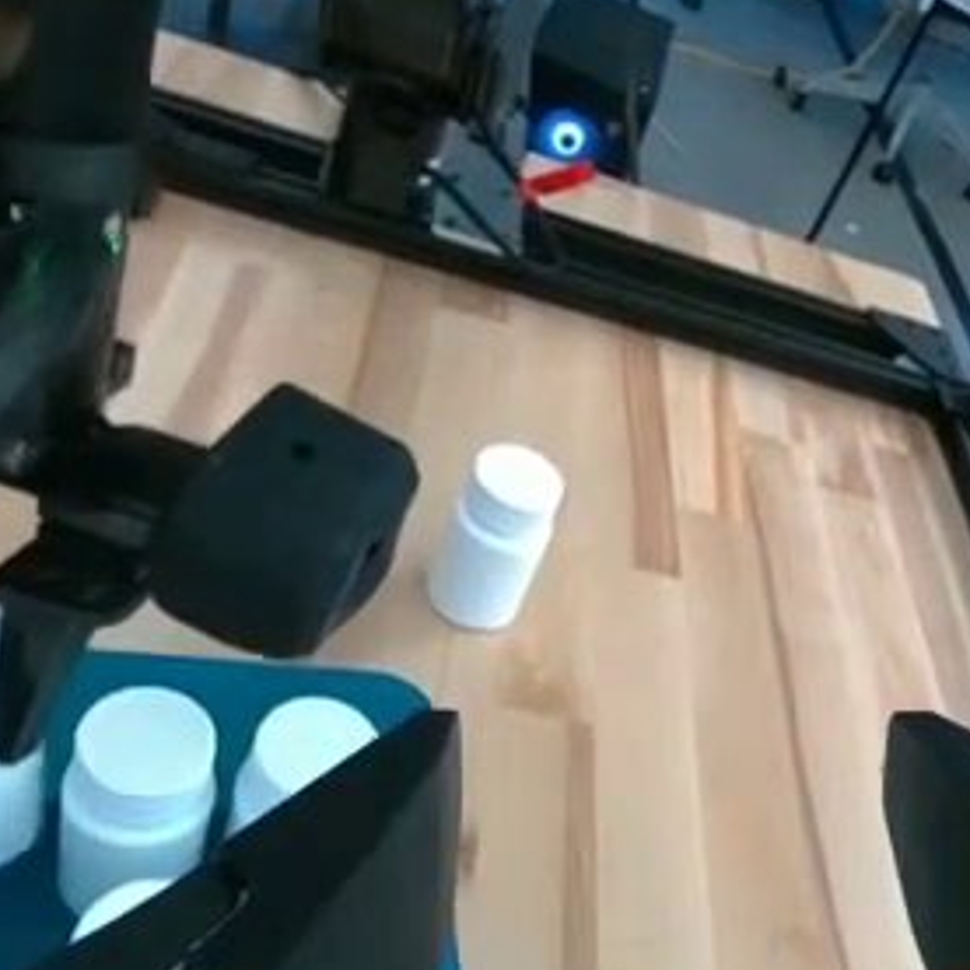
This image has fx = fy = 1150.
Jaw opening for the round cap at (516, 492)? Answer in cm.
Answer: 3.5cm
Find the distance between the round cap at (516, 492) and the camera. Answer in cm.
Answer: 43.2cm
